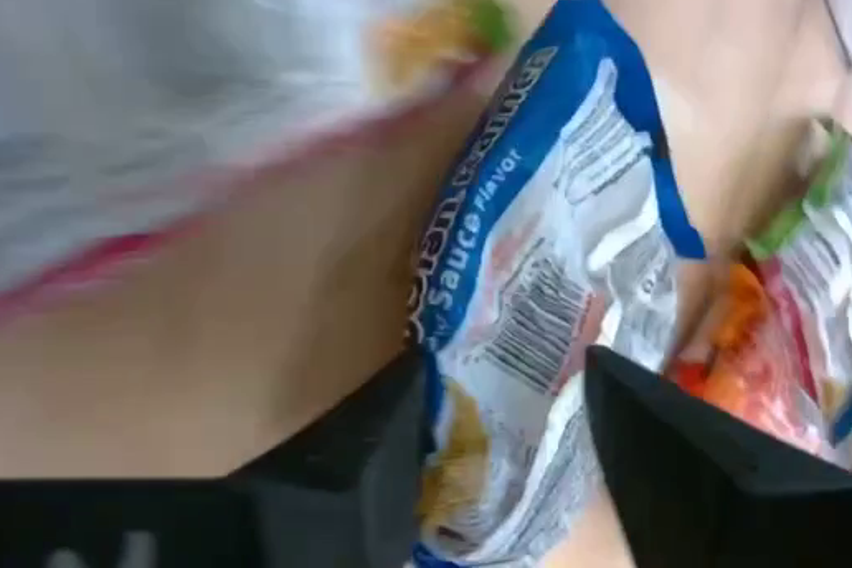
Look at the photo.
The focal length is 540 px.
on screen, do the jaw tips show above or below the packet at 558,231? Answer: below
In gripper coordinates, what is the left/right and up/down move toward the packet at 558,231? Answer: right: 0.009 metres and up: 0.025 metres
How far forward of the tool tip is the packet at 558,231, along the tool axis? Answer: 0.009 metres
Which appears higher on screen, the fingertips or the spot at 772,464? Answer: the fingertips
